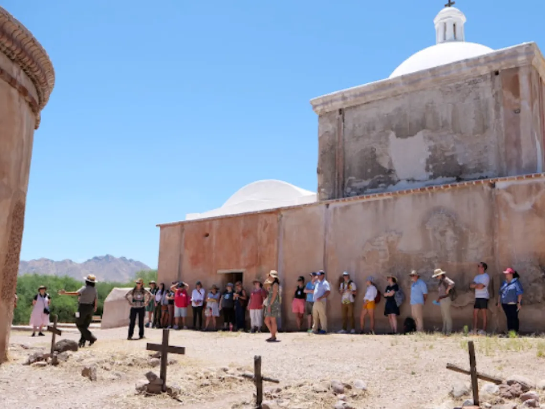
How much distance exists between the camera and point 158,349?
852 cm

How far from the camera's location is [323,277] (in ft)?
49.4

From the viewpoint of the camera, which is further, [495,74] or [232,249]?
[232,249]

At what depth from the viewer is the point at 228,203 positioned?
90.4ft

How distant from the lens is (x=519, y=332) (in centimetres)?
1300

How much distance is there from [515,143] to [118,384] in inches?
472

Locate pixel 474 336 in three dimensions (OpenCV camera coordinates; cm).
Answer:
(423, 277, 1221)

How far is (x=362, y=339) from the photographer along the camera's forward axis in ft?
42.7

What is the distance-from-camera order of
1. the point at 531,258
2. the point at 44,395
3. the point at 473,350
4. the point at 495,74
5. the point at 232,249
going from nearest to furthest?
the point at 473,350 → the point at 44,395 → the point at 531,258 → the point at 495,74 → the point at 232,249

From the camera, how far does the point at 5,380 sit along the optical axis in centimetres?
858

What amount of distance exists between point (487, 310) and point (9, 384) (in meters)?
10.2

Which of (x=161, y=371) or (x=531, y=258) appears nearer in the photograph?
(x=161, y=371)

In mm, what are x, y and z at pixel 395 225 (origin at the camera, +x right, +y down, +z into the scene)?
(3280, 563, 15578)

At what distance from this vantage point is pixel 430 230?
48.8ft

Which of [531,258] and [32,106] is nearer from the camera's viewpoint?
[32,106]

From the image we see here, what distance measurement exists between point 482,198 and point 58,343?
10109mm

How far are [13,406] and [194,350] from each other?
15.9 feet

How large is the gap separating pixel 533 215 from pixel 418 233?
2819 mm

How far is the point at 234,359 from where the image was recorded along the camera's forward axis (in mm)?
10750

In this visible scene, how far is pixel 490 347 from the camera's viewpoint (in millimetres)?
10016

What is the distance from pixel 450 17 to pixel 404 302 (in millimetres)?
13156

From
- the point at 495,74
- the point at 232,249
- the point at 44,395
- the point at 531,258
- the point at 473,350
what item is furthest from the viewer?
the point at 232,249

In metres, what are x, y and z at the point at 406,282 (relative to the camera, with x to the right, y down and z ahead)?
(3.42, 2.01, 14.92)
